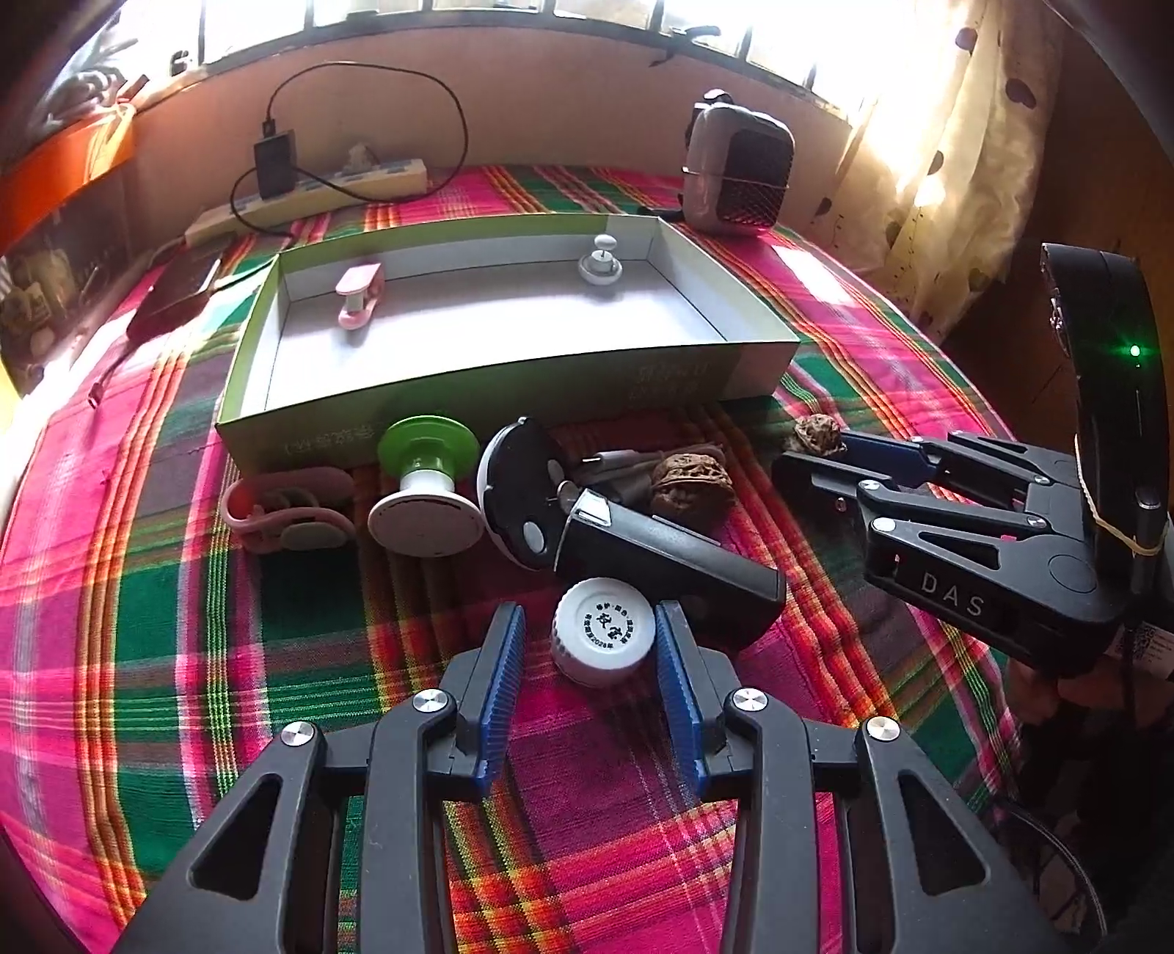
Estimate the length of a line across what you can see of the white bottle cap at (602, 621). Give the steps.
Physical span ≈ 2.9 cm
Endpoints: (602, 577), (602, 686)
Span in the image = 686 − 577 = 109 px
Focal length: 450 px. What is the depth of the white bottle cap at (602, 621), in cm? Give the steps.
Depth = focal length × physical span ÷ span in the image = 450 × 2.9 ÷ 109 = 12.0 cm
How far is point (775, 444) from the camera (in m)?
0.192
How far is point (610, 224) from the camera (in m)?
0.250
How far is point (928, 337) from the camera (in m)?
0.651
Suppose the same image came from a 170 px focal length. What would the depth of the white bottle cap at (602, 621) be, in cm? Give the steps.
Depth = focal length × physical span ÷ span in the image = 170 × 2.9 ÷ 109 = 4.5 cm
